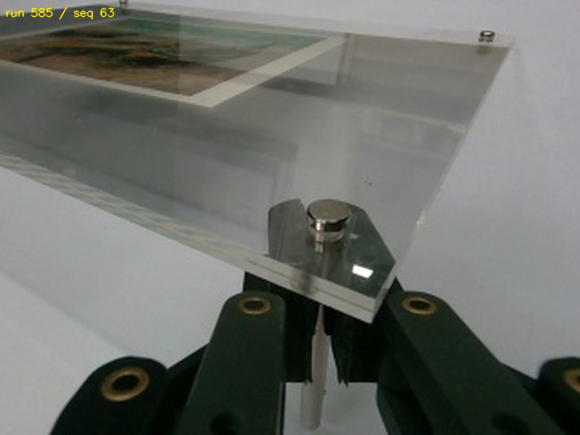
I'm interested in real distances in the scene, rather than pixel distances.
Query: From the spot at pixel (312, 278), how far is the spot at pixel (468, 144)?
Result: ~140 mm.
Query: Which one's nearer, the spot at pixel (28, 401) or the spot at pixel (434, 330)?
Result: The spot at pixel (434, 330).
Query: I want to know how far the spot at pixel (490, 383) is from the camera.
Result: ~52 mm.
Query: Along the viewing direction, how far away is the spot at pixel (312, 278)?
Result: ~73 mm.
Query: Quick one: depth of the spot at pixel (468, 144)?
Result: ~181 mm.
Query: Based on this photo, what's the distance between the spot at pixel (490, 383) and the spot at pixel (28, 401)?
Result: ~138 mm.
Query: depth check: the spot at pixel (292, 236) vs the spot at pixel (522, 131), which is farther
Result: The spot at pixel (522, 131).
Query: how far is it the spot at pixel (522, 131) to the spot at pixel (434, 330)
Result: ~155 mm.
